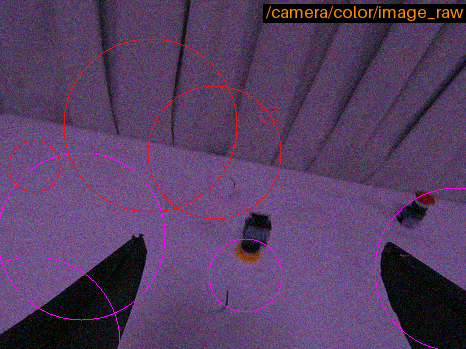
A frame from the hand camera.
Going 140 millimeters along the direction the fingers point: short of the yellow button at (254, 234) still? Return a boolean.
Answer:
true
